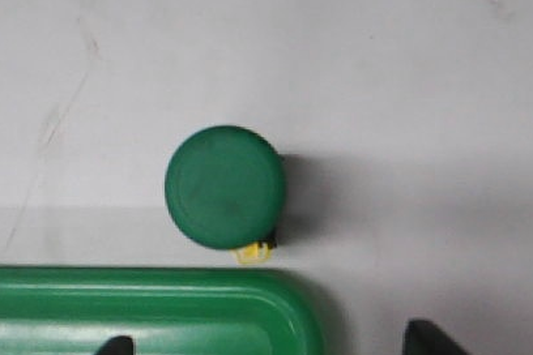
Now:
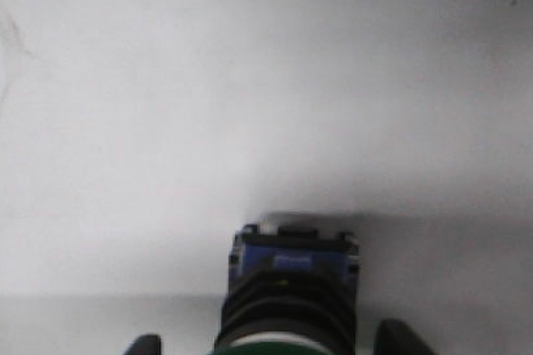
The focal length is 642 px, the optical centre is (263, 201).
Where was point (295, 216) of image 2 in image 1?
hidden
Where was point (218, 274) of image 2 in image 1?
hidden
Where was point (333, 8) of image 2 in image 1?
[281, 38]
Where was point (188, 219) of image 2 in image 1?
hidden
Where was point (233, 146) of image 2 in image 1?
[219, 115]
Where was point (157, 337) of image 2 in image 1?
on the gripper
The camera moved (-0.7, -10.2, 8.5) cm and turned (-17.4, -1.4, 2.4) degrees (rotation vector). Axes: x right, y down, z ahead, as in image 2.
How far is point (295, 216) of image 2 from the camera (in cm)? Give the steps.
Same point in image 1: hidden, so can't triangulate
Estimated depth ≈ 16.8 cm
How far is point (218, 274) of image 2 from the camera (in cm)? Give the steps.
Same point in image 1: hidden, so can't triangulate
Estimated depth ≈ 17.3 cm
